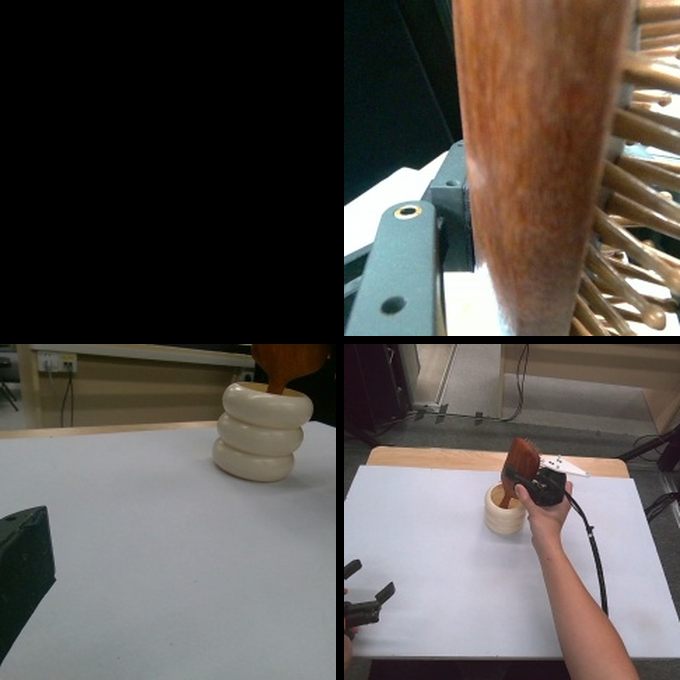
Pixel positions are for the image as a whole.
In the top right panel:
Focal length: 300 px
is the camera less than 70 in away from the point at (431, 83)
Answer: Yep
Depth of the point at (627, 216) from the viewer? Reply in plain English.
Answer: Relative to the camera, the point at (627, 216) sits at a depth of 6.3 cm.
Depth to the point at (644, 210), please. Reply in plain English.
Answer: Relative to the camera, the point at (644, 210) sits at a depth of 6.1 cm.
